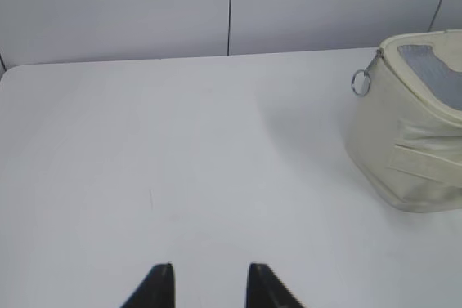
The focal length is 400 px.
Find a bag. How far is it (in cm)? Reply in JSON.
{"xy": [413, 139], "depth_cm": 39.2}
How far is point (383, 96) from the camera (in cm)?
41.4
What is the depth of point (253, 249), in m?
0.41
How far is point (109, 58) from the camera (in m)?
0.69
